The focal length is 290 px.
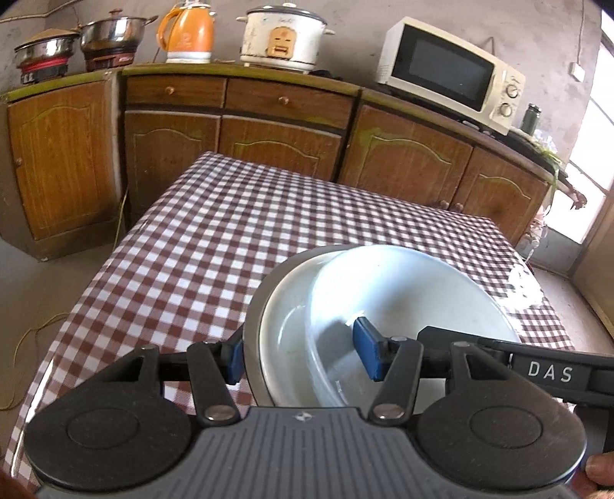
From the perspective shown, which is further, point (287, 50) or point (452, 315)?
point (287, 50)

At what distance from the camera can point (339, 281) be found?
0.149 metres

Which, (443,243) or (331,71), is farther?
(331,71)

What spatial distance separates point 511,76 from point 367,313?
0.984m

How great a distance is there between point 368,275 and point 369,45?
1224 millimetres

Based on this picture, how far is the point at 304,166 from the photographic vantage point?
2.728ft

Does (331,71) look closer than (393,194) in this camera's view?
No

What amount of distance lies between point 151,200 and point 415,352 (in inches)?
41.97

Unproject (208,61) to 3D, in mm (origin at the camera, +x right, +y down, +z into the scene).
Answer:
(-340, -701, 778)

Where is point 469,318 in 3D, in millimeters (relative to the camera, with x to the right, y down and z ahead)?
(101, 35, 154)

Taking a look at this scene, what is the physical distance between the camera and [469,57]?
600 mm

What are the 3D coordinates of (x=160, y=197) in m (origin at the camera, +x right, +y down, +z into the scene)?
(-0.272, -0.120, 0.480)

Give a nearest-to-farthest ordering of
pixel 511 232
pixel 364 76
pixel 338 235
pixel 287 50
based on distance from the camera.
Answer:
1. pixel 338 235
2. pixel 287 50
3. pixel 511 232
4. pixel 364 76

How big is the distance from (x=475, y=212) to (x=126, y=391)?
1.021m

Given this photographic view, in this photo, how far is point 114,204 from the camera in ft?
2.954

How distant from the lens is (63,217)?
29.98 inches

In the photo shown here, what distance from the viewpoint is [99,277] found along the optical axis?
0.306 metres

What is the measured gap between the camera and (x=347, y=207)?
603 mm

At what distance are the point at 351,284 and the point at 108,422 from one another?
5.23 inches

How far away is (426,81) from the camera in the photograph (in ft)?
2.238

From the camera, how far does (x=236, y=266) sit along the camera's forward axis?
1.308ft

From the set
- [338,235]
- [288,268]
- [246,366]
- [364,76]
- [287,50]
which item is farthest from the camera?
[364,76]

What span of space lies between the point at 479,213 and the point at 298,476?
1.021 metres
